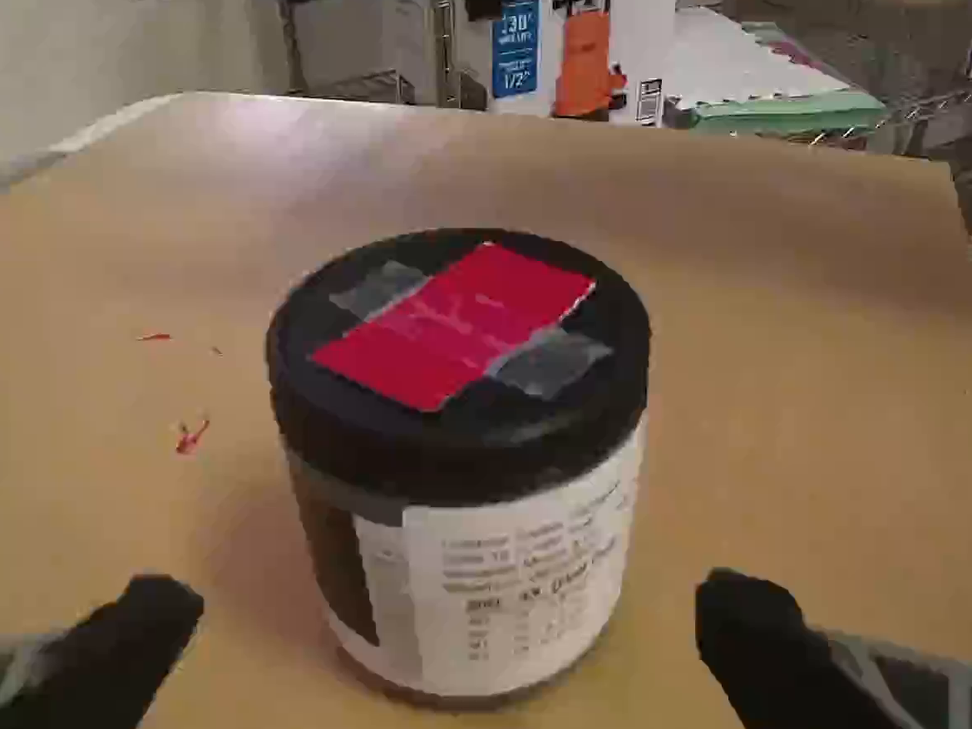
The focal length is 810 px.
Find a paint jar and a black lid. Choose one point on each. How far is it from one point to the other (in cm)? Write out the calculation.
Paint jar: at (460, 376), depth ≈ 13.5 cm
Black lid: at (496, 444), depth ≈ 12.4 cm
Difference across the image ≈ 1.2 cm
Depth difference = 13.5 - 12.4 = 1.1 cm
Distance = √(difference across the image² + depth difference²) = √(1.2² + 1.1²) = 1.6 cm
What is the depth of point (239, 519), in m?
0.224
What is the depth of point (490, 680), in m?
0.163
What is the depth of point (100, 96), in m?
0.963
